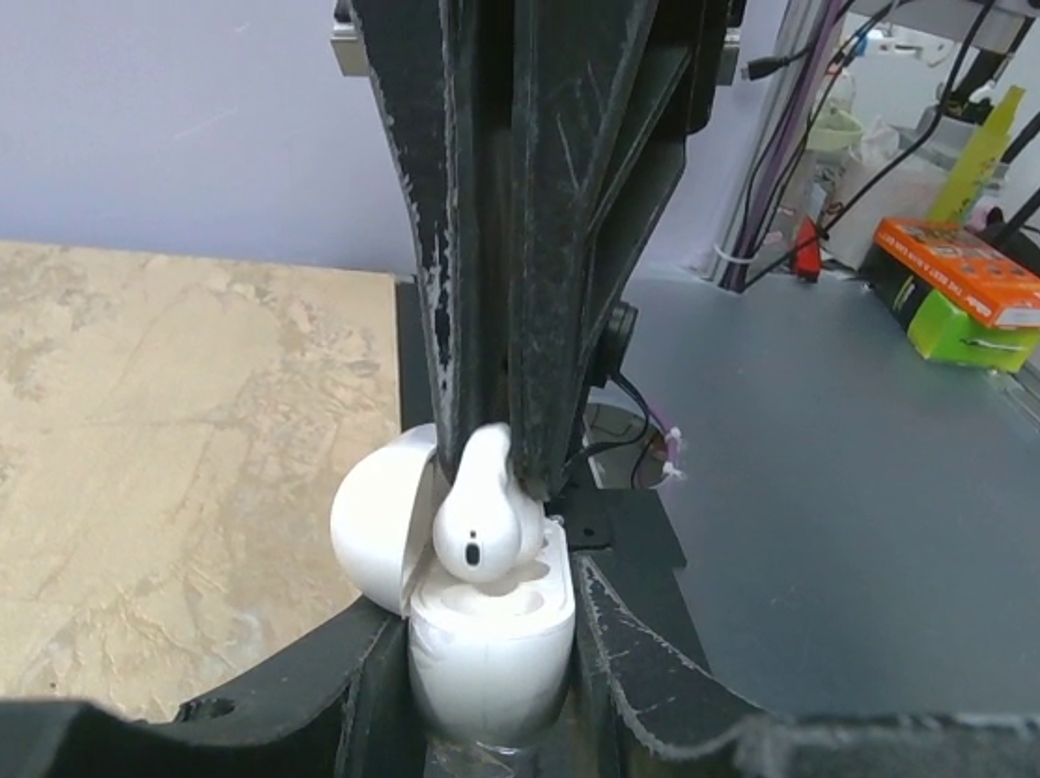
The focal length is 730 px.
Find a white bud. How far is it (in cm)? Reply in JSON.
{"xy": [478, 527], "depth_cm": 10.2}
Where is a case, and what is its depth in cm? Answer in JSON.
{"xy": [490, 657], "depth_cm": 9.6}
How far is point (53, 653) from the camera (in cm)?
32.5
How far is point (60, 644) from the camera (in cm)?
32.9
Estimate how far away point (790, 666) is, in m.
0.388
